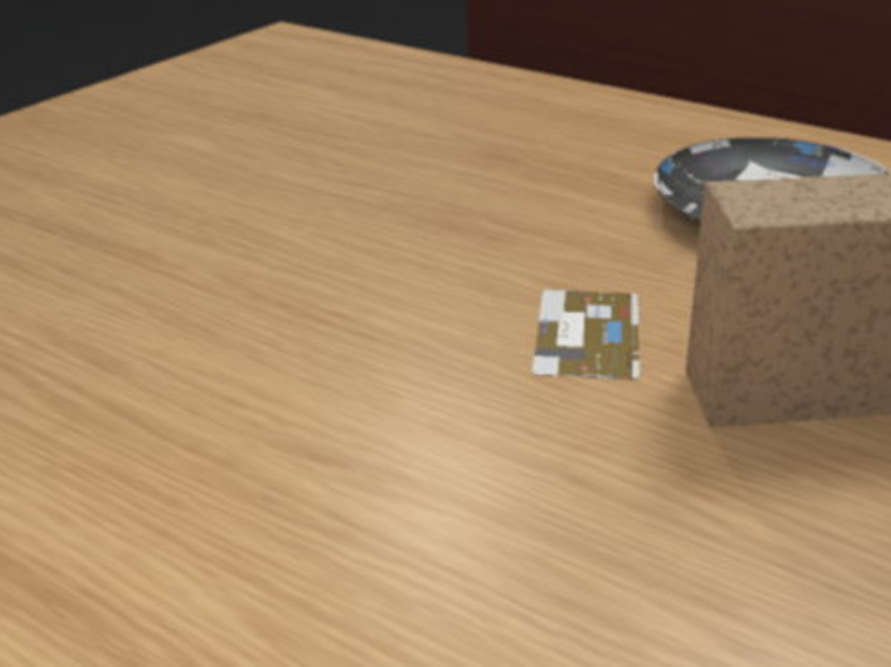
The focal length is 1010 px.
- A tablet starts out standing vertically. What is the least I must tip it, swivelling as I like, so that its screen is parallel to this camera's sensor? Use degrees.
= 32
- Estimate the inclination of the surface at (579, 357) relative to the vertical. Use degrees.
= 90
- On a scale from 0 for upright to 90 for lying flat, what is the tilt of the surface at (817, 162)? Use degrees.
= 55
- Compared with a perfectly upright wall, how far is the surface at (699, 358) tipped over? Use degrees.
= 0
